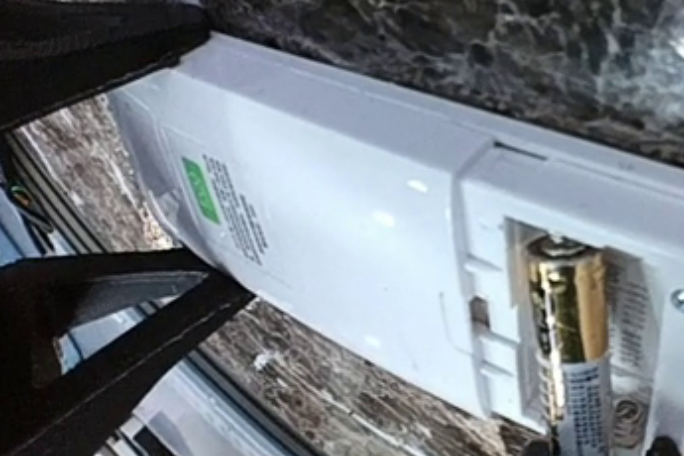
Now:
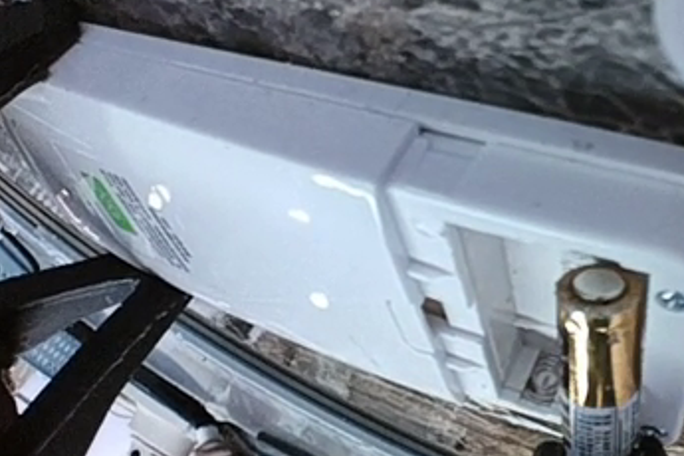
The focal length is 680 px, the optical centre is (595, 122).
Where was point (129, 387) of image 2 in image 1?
[124, 447]
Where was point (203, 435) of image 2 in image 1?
out of view
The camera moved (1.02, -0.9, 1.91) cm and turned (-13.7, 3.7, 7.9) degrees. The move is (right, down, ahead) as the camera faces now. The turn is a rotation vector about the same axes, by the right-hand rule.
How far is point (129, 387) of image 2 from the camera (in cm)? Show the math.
Same point in image 1: (124, 447)
Lens distortion: too large to triangulate
Depth by eye ≈ 79.4 cm
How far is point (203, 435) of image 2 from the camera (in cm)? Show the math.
Same point in image 1: out of view, so can't triangulate
Depth by eye ≈ 78.8 cm
